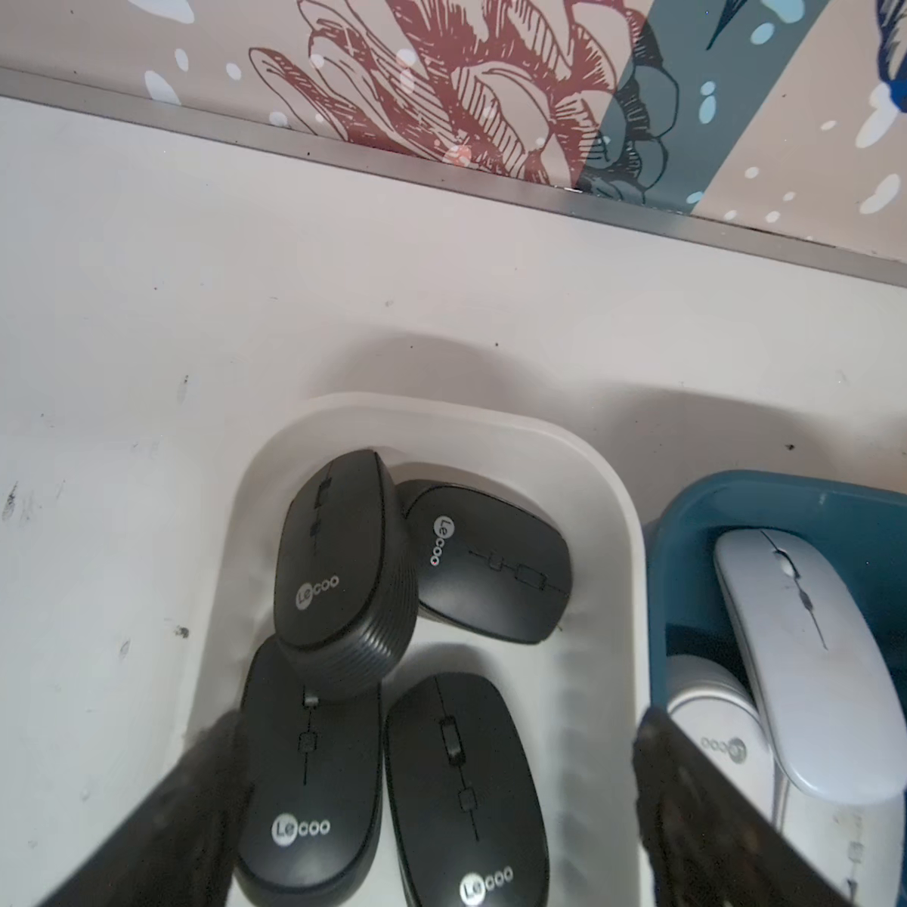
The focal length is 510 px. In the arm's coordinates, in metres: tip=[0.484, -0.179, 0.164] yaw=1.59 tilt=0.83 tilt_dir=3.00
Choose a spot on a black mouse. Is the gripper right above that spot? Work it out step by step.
Black mouse: at (459, 779)
Going straight down, the gripper lands at: (383, 675)
Error right in the picture ≈ 0.030 m
Error up in the picture ≈ -0.035 m
Picture right, in the arm's axes = (cos(yaw), sin(yaw)) = (cos(1.59), sin(1.59)) = (-0.019, 1.000)
Picture up, in the arm's axes = (-sin(yaw), cos(yaw)) = (-1.000, -0.019)
Move = error right × picture right + error up × picture up = 0.030 × (-0.019, 1.000) + (-0.035) × (-1.000, -0.019) = (0.034, 0.031) m
Target = tip + move = (0.484, -0.179) + (0.034, 0.031) = (0.518, -0.148) m
Length of the move = √(0.034² + 0.031²) = 0.046 m
Lined up (within 0.02 m)? 0.046 ≥ 0.02, so no
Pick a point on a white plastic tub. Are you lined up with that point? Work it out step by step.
White plastic tub: at (571, 682)
Going straight down, the gripper lands at: (383, 675)
Error right in the picture ≈ 0.083 m
Error up in the picture ≈ -0.003 m
Picture right, in the arm's axes = (cos(yaw), sin(yaw)) = (cos(1.59), sin(1.59)) = (-0.019, 1.000)
Picture up, in the arm's axes = (-sin(yaw), cos(yaw)) = (-1.000, -0.019)
Move = error right × picture right + error up × picture up = 0.083 × (-0.019, 1.000) + (-0.003) × (-1.000, -0.019) = (0.001, 0.083) m
Target = tip + move = (0.484, -0.179) + (0.001, 0.083) = (0.485, -0.096) m
Length of the move = √(0.001² + 0.083²) = 0.083 m
Lined up (within 0.02 m)? 0.083 ≥ 0.02, so no
